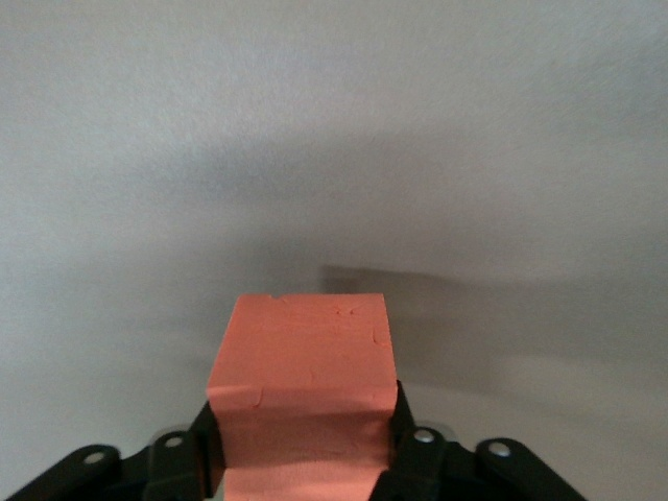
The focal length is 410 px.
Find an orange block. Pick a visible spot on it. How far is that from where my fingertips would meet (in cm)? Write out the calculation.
Where the fingertips would meet: pixel (310, 399), depth: about 16.4 cm
Orange block: pixel (303, 388), depth: about 13.6 cm
Forward = object depth - fingertip depth = 13.6 - 16.4 = -2.8 cm
Right of the fingertips: about 0.0 cm
Down from the fingertips: about -1.4 cm
Distance = sqrt(forward^2 + right^2 + down^2) = sqrt((-2.8)^2 + 0.0^2 + (-1.4)^2) = 3.1 cm
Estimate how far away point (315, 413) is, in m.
0.14
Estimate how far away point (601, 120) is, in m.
0.16
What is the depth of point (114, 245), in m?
0.25
